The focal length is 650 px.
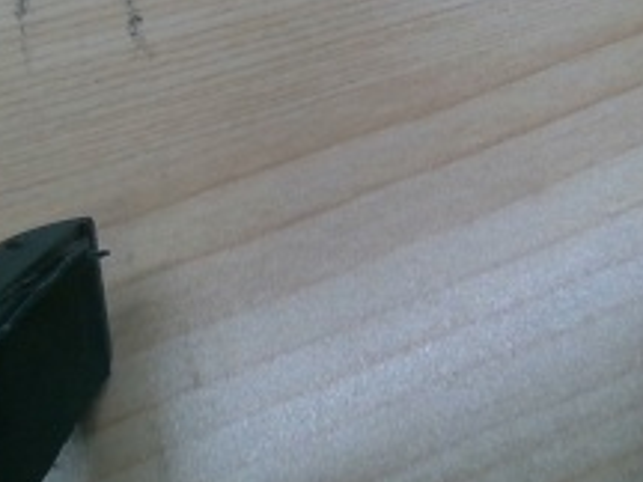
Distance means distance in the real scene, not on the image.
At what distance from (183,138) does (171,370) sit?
1.57 inches

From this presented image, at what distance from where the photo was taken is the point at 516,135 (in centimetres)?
10.9

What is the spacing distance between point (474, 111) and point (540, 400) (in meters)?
0.049

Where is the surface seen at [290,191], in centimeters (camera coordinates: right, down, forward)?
(-0.5, -0.8, 10.6)

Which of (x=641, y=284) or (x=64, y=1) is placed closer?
(x=641, y=284)

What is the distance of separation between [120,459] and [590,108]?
94mm

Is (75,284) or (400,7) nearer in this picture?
(75,284)

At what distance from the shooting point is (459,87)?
113 mm

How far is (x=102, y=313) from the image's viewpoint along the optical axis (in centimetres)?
8.5

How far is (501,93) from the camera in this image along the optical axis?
0.367 ft

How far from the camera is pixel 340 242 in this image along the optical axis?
0.336 ft

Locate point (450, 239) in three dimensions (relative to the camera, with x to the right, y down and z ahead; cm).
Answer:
(2.1, 0.0, 10.2)

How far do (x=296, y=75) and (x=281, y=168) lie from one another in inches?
0.76

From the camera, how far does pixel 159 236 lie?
10.4 centimetres

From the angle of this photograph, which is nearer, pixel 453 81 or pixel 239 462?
pixel 239 462

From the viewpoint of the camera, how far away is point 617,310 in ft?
0.314

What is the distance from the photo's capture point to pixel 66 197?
0.108 metres
